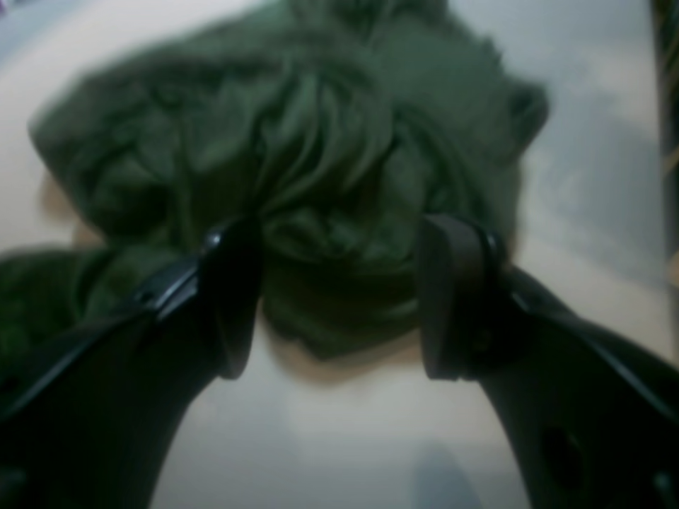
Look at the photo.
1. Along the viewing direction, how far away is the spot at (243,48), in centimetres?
about 32.2 cm
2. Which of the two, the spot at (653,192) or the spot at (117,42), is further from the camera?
the spot at (117,42)
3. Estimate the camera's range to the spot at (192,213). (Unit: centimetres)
about 22.2 cm
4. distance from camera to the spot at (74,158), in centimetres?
about 26.2 cm
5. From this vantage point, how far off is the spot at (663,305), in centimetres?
about 19.2 cm
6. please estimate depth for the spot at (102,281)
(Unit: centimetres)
about 21.9 cm
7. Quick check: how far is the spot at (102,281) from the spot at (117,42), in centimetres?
about 29.9 cm
